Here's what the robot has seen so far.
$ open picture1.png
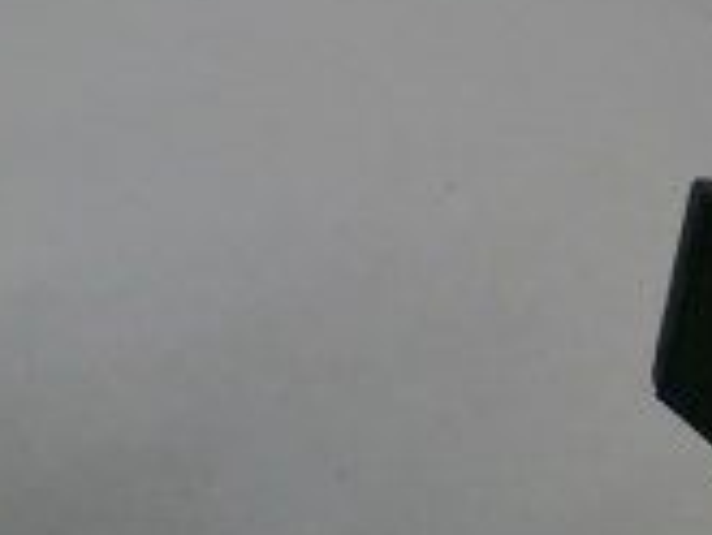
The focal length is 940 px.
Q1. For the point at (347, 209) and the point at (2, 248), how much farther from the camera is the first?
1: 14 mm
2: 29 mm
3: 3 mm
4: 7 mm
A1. 2

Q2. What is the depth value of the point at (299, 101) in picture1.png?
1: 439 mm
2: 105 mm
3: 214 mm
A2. 3

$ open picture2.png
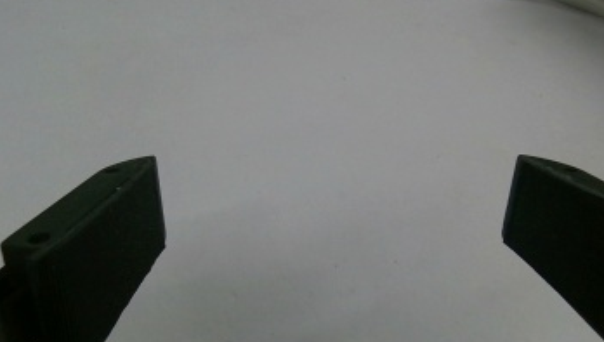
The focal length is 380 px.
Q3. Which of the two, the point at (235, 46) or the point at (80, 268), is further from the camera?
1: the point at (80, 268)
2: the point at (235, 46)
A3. 2

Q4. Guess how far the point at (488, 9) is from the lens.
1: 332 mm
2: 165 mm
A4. 1

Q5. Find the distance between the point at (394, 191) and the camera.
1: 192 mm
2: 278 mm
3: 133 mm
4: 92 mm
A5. 1

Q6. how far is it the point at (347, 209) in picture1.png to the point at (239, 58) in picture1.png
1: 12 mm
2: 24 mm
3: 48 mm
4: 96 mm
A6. 3

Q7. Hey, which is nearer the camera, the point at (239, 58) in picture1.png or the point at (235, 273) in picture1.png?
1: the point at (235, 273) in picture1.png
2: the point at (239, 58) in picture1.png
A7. 1

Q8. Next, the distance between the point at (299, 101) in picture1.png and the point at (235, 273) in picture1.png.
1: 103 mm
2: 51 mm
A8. 2

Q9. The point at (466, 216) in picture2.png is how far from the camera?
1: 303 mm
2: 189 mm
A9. 2

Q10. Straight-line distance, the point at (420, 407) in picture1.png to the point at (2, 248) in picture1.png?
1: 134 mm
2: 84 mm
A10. 2

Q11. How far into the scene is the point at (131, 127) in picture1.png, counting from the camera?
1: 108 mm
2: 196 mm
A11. 2

